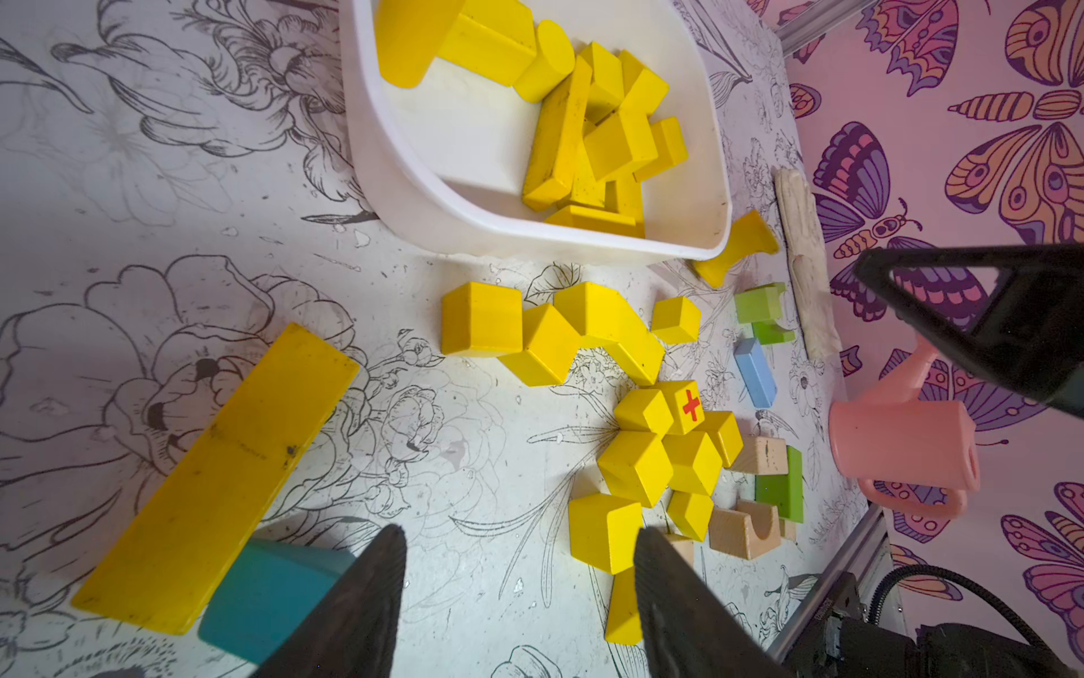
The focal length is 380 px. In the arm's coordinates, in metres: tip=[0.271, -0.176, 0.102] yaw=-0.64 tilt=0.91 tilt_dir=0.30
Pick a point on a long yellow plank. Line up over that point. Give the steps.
Long yellow plank: at (152, 585)
Going straight down, the gripper lands at: (395, 496)
Gap right in the picture ≈ -0.075 m
Gap up in the picture ≈ -0.015 m
Picture right, in the arm's axes = (cos(yaw), sin(yaw)) = (cos(-0.64), sin(-0.64)) = (0.802, -0.597)
Picture up, in the arm's axes = (-sin(yaw), cos(yaw)) = (0.597, 0.802)
Move = gap right * picture right + gap up * picture up = -0.075 * (0.802, -0.597) + (-0.015) * (0.597, 0.802) = (-0.069, 0.033) m
New position = tip + move = (0.271, -0.176) + (-0.069, 0.033) = (0.202, -0.143) m
Distance to move = sqrt((-0.069)^2 + 0.033^2) = 0.076 m
Already lined up (within 0.02 m)? 0.076 >= 0.02, so no
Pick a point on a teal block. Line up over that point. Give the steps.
Teal block: at (280, 577)
Going straight down, the gripper lands at: (395, 496)
Gap right in the picture ≈ -0.043 m
Gap up in the picture ≈ -0.018 m
Picture right, in the arm's axes = (cos(yaw), sin(yaw)) = (cos(-0.64), sin(-0.64)) = (0.802, -0.597)
Picture up, in the arm's axes = (-sin(yaw), cos(yaw)) = (0.597, 0.802)
Move = gap right * picture right + gap up * picture up = -0.043 * (0.802, -0.597) + (-0.018) * (0.597, 0.802) = (-0.045, 0.011) m
New position = tip + move = (0.271, -0.176) + (-0.045, 0.011) = (0.226, -0.165) m
Distance to move = sqrt((-0.045)^2 + 0.011^2) = 0.046 m
Already lined up (within 0.02 m)? 0.046 >= 0.02, so no
